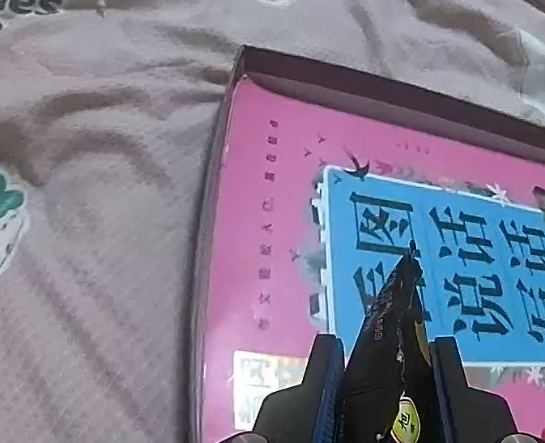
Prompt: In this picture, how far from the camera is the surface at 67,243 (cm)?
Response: 22 cm

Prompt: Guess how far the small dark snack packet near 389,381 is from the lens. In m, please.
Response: 0.10 m

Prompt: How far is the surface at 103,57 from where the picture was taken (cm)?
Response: 27 cm

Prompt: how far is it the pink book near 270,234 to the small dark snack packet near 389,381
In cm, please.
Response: 15 cm

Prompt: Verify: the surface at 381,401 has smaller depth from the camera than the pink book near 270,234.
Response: yep

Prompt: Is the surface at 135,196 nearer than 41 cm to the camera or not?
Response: yep

